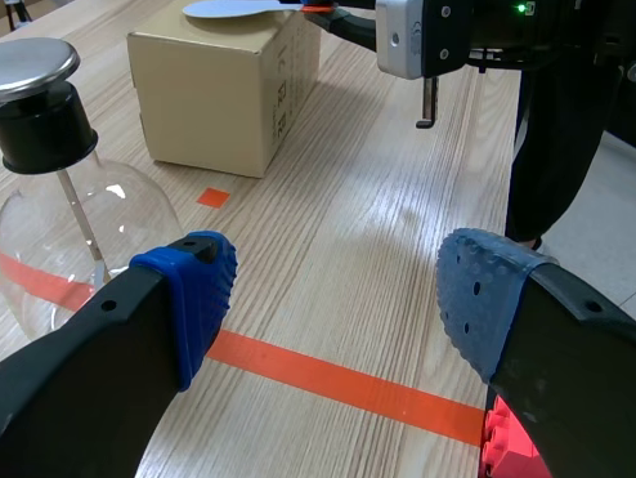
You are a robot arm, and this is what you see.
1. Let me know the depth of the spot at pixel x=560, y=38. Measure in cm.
Approximately 28.9 cm.
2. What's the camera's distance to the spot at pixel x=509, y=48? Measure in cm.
Approximately 29.9 cm.
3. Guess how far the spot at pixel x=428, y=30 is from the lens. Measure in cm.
Approximately 24.7 cm.
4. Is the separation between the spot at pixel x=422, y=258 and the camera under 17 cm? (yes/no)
No.
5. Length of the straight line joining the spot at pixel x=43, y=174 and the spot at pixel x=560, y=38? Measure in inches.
Approximately 11.0 in.
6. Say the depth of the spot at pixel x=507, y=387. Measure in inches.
Approximately 4.5 in.
